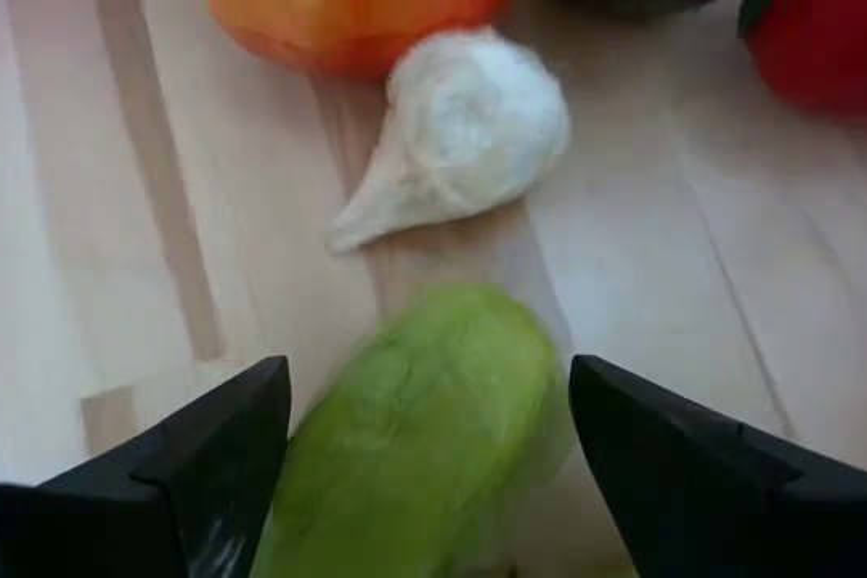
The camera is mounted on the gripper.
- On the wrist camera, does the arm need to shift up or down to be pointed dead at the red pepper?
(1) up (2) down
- (1)
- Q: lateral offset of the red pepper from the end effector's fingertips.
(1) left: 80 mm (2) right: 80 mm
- (2)
